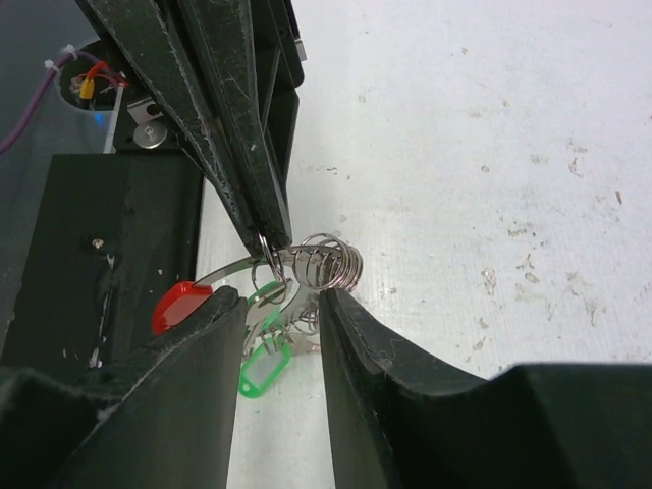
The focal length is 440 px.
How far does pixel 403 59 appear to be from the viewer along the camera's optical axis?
0.436 metres

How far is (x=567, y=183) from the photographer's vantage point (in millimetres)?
387

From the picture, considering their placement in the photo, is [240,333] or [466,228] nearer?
[240,333]

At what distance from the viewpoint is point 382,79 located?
0.425m

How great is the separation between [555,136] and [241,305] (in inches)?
14.50

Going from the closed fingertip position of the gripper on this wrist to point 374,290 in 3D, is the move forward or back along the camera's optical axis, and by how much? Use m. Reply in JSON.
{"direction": "forward", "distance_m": 0.192}

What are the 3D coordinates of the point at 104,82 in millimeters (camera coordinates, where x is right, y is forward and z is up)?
(-206, 394, 151)

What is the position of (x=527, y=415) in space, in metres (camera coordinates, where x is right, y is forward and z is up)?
(0.015, 0.033, -0.012)

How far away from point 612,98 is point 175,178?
0.404 meters

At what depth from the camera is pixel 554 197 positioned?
0.381 meters

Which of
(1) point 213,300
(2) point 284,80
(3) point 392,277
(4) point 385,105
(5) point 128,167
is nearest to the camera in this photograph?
(1) point 213,300

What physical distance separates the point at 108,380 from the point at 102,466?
2.6cm

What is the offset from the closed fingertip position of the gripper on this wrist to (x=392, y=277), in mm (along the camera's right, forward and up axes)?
(66, 197, -7)

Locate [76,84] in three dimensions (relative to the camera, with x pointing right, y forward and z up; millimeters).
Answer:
(-232, 391, 150)

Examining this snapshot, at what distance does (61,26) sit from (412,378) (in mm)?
523

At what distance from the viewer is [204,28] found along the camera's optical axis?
12.6 cm

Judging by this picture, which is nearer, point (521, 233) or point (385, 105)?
point (521, 233)

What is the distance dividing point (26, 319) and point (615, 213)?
0.473m

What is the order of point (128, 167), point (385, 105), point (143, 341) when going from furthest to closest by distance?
point (385, 105), point (128, 167), point (143, 341)

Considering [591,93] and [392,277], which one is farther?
[591,93]

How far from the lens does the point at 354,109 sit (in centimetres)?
40.9

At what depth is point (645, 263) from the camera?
1.184 ft

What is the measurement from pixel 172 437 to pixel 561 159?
0.416 metres

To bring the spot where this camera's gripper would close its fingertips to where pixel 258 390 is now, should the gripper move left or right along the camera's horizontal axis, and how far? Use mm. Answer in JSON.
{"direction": "left", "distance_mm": 32}

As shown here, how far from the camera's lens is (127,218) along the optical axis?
35.2 centimetres

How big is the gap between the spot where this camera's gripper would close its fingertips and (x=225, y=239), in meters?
0.214

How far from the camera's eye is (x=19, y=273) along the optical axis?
1.081ft
